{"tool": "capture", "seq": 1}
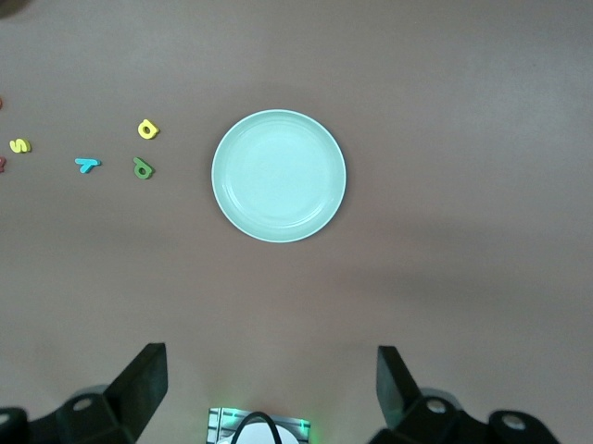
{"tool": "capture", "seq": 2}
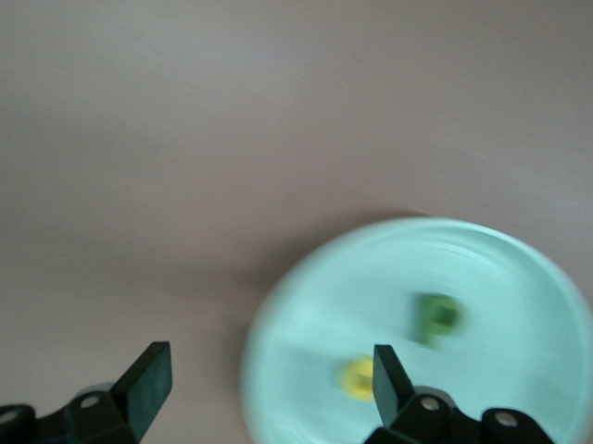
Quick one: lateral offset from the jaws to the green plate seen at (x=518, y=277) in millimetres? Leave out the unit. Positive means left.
-141

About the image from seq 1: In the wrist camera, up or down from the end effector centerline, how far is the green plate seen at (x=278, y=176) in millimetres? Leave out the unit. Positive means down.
-87

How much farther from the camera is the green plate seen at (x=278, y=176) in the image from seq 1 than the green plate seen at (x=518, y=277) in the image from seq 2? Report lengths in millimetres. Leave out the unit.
341

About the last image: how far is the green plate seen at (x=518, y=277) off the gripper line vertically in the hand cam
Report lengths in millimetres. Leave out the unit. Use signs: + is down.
-22

